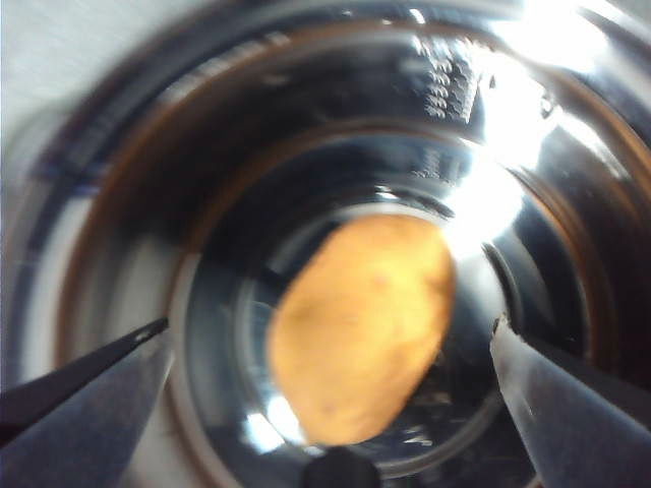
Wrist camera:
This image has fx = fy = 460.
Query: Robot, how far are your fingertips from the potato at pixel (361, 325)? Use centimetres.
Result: 2.1 cm
